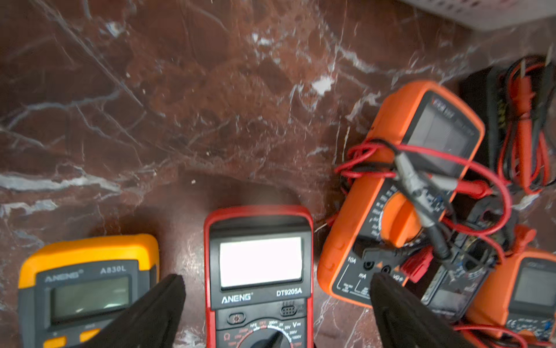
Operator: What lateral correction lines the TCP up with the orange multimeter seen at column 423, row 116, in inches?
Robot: right by 4.2 in
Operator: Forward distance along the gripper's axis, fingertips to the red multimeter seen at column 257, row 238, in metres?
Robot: 0.047 m
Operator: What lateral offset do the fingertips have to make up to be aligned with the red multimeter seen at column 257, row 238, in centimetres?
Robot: left by 1.4 cm
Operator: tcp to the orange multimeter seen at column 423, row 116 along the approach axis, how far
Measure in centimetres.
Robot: 8.1 cm
